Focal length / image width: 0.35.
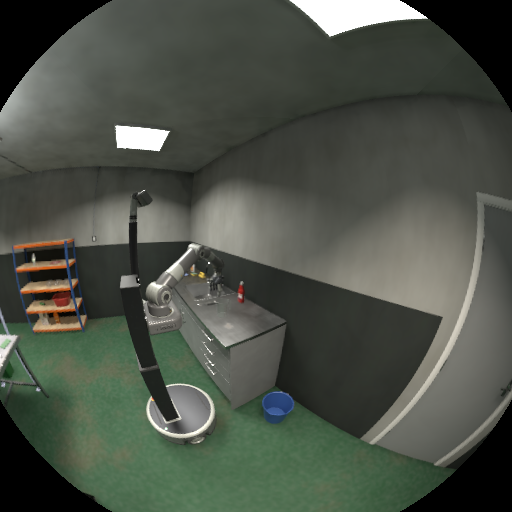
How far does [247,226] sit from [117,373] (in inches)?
93.33

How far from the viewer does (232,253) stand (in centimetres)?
207.7

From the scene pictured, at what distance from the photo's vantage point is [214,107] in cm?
106.4

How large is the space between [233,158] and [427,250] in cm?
215.0

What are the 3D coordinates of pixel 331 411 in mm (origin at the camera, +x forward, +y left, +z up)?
(1054, -681, -1403)

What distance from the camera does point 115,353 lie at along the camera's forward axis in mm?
1613

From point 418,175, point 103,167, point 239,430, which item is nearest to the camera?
point 418,175

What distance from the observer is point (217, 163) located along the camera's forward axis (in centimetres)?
228.8

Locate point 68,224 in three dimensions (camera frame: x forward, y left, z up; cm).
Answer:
(169.6, 308.7, 51.9)

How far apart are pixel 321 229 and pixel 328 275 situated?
32.4 cm

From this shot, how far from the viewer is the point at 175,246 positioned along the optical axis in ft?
10.167

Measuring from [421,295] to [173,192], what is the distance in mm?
3575

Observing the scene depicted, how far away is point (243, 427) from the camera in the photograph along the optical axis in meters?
1.057

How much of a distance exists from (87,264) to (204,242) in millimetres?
2185

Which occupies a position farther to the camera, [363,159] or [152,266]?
[152,266]

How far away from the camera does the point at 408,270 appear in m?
0.727

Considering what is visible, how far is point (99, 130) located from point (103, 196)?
4.837ft

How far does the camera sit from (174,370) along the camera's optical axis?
1667 millimetres

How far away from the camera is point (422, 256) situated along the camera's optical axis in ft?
2.157

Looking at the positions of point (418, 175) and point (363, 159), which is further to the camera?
point (363, 159)

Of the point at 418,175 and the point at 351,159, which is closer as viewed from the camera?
the point at 418,175

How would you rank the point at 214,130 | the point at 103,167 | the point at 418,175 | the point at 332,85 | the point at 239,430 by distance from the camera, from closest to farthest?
1. the point at 418,175
2. the point at 332,85
3. the point at 239,430
4. the point at 214,130
5. the point at 103,167

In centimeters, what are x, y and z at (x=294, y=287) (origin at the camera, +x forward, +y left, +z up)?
(138.9, -31.0, -25.4)
